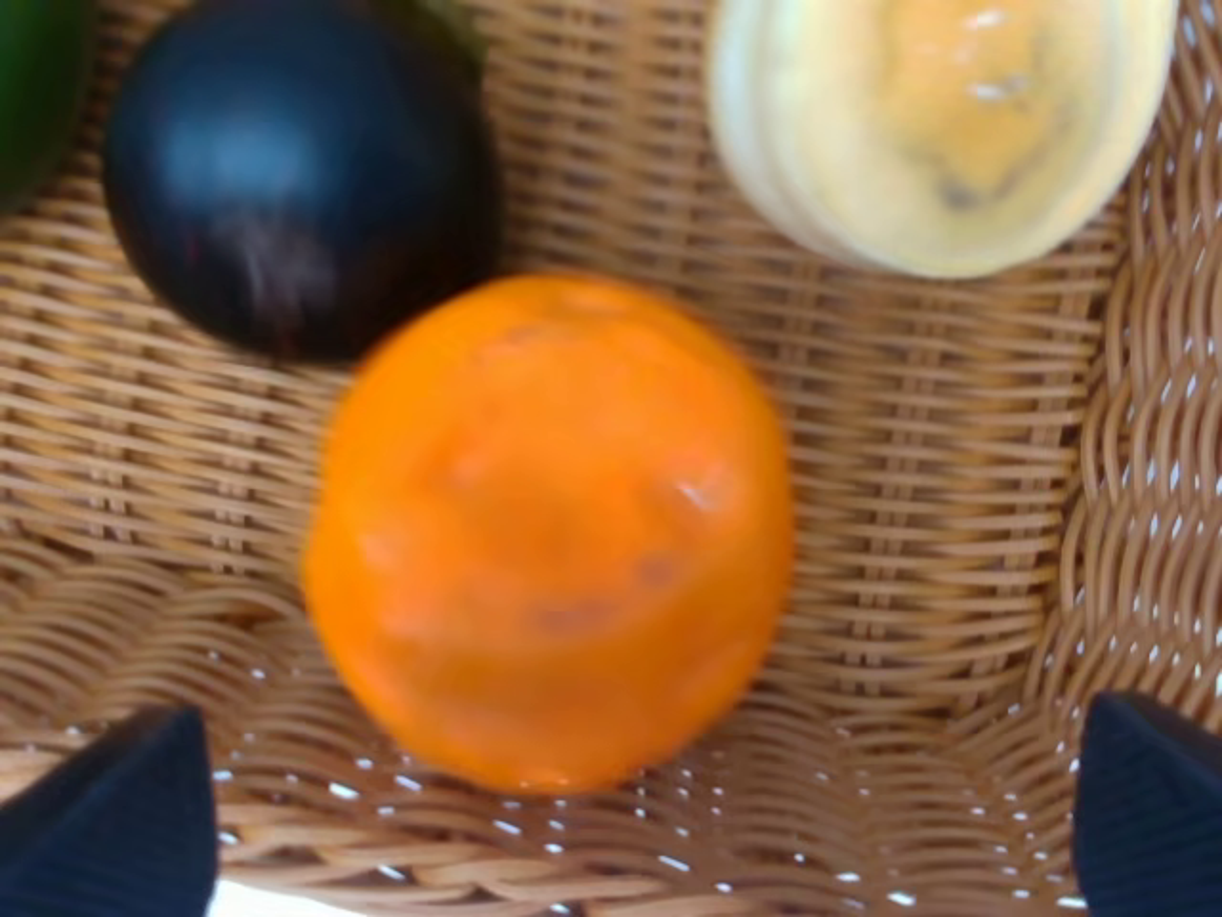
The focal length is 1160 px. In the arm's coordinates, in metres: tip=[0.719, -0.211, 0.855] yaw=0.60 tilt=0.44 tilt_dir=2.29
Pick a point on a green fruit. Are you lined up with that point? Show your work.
Green fruit: at (48, 37)
Going straight down, the gripper lands at: (639, 637)
Gap right in the image ≈ -0.102 m
Gap up in the image ≈ 0.106 m
Image right, in the arm's axes = (cos(yaw), sin(yaw)) = (cos(0.60), sin(0.60)) = (0.825, 0.565)
Image up, in the arm's axes = (-sin(yaw), cos(yaw)) = (-0.565, 0.825)
Move = gap right * image right + gap up * image up = -0.102 * (0.825, 0.565) + 0.106 * (-0.565, 0.825) = (-0.144, 0.030) m
Target = tip + move = (0.719, -0.211) + (-0.144, 0.030) = (0.575, -0.181) m
Distance to move = sqrt((-0.144)^2 + 0.030^2) = 0.147 m
Lined up (within 0.02 m)? 0.147 >= 0.02, so no
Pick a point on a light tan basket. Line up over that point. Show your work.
Light tan basket: at (999, 434)
Going straight down, the gripper lands at: (639, 637)
Gap right in the image ≈ 0.070 m
Gap up in the image ≈ 0.039 m
Image right, in the arm's axes = (cos(yaw), sin(yaw)) = (cos(0.60), sin(0.60)) = (0.825, 0.565)
Image up, in the arm's axes = (-sin(yaw), cos(yaw)) = (-0.565, 0.825)
Move = gap right * image right + gap up * image up = 0.070 * (0.825, 0.565) + 0.039 * (-0.565, 0.825) = (0.036, 0.072) m
Target = tip + move = (0.719, -0.211) + (0.036, 0.072) = (0.755, -0.139) m
Distance to move = sqrt(0.036^2 + 0.072^2) = 0.080 m
Lined up before the move (within 0.02 m)? 0.080 >= 0.02, so no
